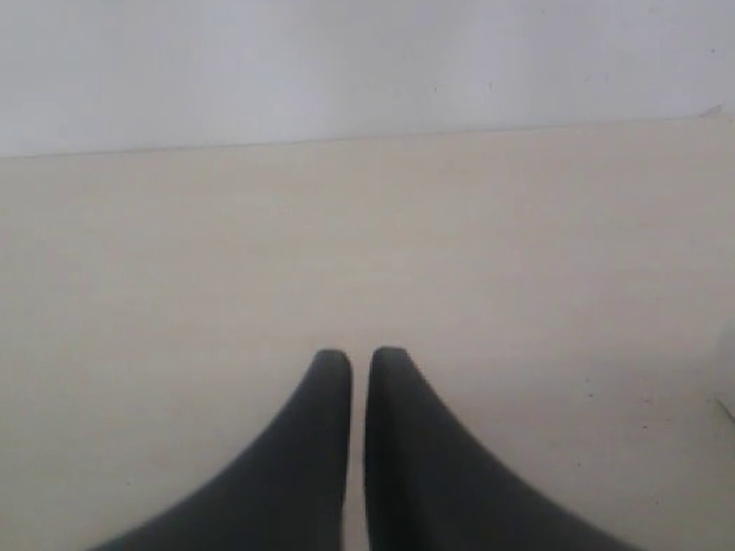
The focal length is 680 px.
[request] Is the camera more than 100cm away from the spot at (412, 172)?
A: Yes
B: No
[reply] B: No
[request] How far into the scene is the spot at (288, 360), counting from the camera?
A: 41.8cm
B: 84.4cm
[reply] A: 41.8cm
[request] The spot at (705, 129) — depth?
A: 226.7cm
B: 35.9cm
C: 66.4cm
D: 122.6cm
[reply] C: 66.4cm
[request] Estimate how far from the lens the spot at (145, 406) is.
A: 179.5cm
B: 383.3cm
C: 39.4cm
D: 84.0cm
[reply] C: 39.4cm
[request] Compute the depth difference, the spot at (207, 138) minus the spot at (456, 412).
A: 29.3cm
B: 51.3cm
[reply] A: 29.3cm
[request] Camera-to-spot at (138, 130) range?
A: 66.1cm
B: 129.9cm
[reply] A: 66.1cm
